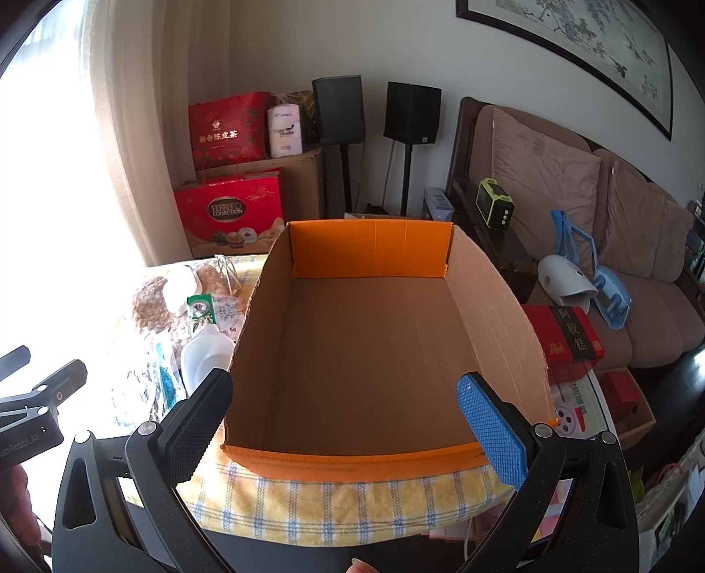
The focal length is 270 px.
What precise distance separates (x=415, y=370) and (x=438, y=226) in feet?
0.649

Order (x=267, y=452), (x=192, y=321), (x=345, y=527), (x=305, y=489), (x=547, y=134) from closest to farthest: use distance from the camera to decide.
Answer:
(x=267, y=452) < (x=345, y=527) < (x=305, y=489) < (x=192, y=321) < (x=547, y=134)

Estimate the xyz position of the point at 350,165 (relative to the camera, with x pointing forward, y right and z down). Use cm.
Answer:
(97.6, 1.7, -49.7)

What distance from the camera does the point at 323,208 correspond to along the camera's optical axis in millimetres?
886

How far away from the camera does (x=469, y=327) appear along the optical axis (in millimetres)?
319

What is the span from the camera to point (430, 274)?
0.400 meters

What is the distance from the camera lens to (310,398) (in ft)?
0.856

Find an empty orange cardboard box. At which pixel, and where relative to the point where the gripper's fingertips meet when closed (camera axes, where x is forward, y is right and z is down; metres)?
[370, 347], offset (0.183, 0.027, 0.027)

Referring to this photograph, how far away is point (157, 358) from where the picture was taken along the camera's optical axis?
0.827ft

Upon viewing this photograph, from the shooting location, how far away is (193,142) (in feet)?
2.005

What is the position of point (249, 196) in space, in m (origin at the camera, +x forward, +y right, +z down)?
(0.669, -0.262, -0.262)

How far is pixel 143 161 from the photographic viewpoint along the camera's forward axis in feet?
1.367

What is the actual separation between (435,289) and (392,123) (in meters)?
0.730

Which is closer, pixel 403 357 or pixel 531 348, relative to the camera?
pixel 531 348

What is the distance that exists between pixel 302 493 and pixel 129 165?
0.617 meters

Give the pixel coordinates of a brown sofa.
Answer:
(598, 221)

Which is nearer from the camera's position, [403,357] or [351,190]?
[403,357]

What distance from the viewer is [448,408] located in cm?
24.9

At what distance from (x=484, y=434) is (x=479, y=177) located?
1.032 m
